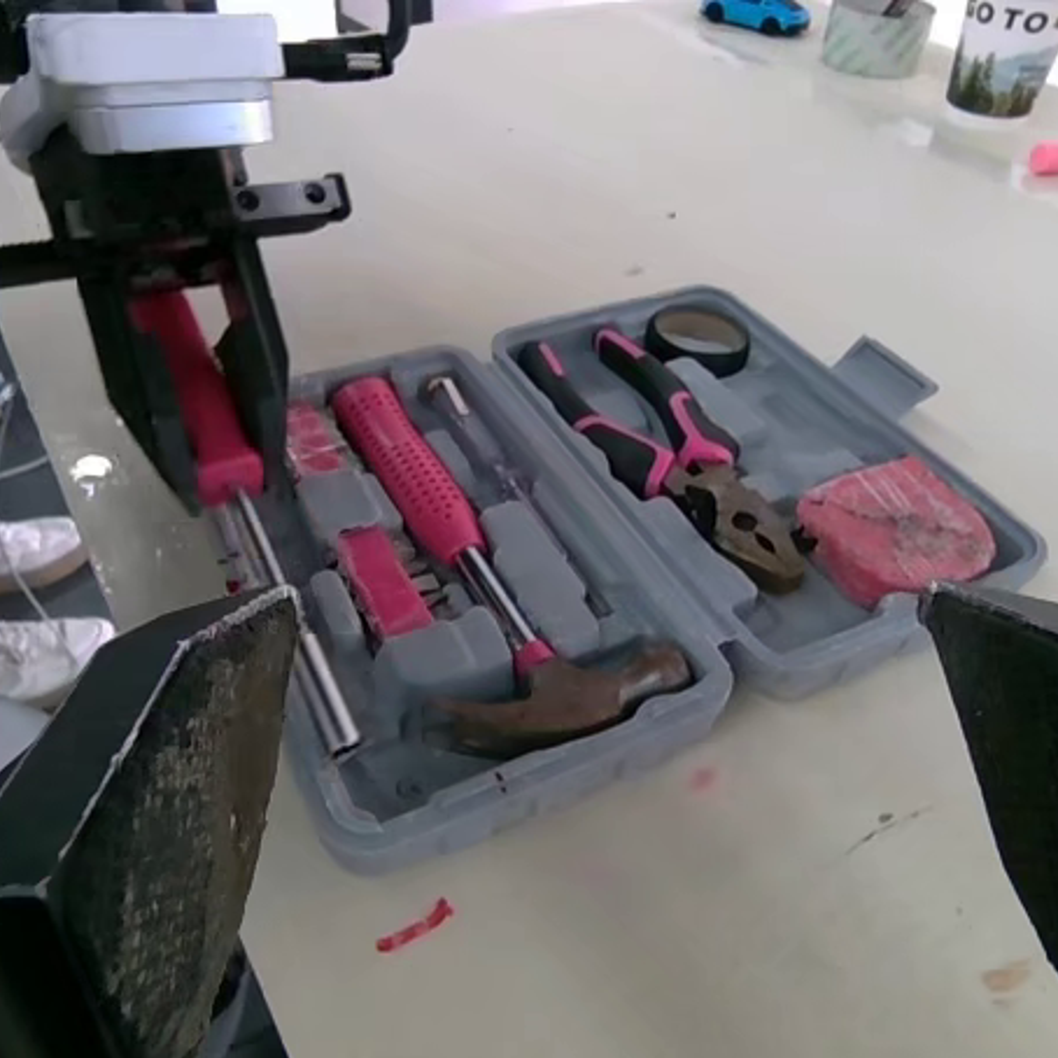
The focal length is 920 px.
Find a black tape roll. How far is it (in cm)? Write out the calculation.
Position in the image: (697, 332)
Edge pixels: (648, 323), (749, 352)
Apparent size = sqrt((749 - 648)^2 + (352 - 323)^2) = 105 px
Real size ≈ 4.3 cm
Depth = focal length * real size / apparent size = 920 * 4.3 / 105 = 37.7 cm
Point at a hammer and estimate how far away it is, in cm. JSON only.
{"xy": [574, 700], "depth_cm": 24.8}
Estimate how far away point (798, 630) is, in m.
0.28
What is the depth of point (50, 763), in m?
0.06
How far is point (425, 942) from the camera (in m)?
0.22
